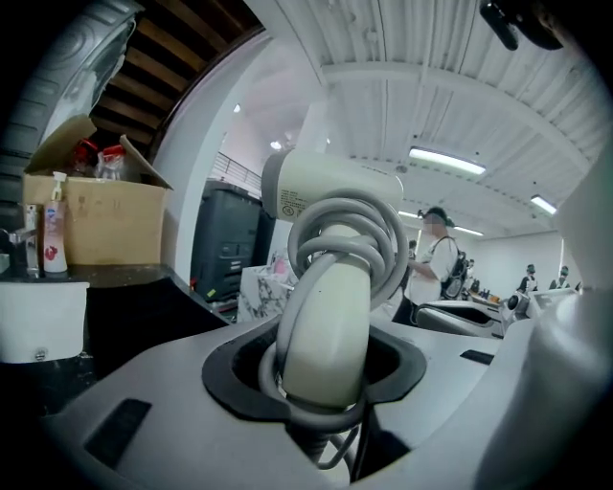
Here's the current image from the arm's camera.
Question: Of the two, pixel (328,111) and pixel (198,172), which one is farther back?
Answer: Pixel (328,111).

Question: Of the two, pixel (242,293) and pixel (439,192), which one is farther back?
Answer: Pixel (439,192).

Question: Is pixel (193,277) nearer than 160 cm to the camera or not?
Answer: Yes.

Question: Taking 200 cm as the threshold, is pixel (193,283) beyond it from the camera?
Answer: No.

